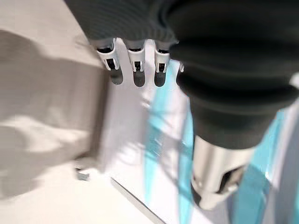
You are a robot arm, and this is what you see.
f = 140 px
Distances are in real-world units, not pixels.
* **pixel column 260, row 160 to pixel column 151, row 71 dist:** 13.2 inches
* **pixel column 249, row 216 to pixel column 129, row 76 dist:** 18.7 inches
* **pixel column 183, row 196 to pixel column 266, row 202 dist:** 6.4 inches
